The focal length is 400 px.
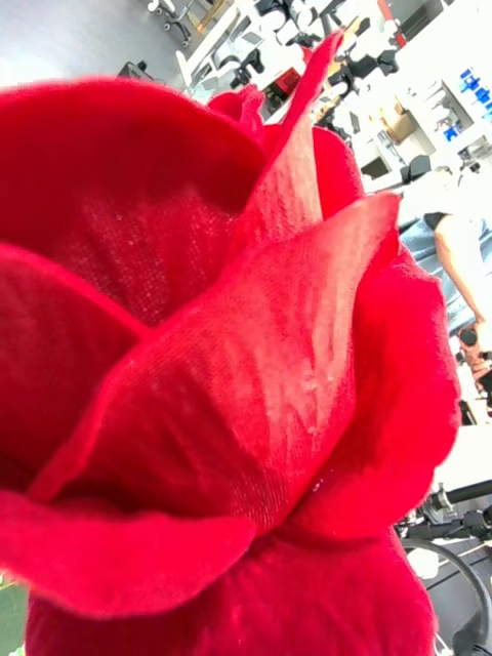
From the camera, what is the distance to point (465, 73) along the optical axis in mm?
3834

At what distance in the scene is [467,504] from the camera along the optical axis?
3.346ft

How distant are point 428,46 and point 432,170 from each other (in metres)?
3.001

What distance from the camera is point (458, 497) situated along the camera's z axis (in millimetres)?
1016

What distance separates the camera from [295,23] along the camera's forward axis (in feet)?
7.822

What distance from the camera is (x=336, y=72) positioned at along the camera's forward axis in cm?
352.0

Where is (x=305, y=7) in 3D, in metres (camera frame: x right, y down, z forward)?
(0.364, -1.887, 2.334)

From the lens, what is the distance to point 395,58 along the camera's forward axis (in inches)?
128.38

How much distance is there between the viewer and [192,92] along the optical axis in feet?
8.523

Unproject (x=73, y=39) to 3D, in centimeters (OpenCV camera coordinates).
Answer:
(-109.7, -186.1, 255.5)

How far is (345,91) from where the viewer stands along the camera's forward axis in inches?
140.94

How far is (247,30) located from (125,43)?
1210 mm

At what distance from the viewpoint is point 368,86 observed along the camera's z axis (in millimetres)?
3408

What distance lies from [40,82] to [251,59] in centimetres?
116.9

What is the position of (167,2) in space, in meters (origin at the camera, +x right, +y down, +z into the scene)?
(-0.712, -3.047, 3.710)

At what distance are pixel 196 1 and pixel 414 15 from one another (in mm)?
2169
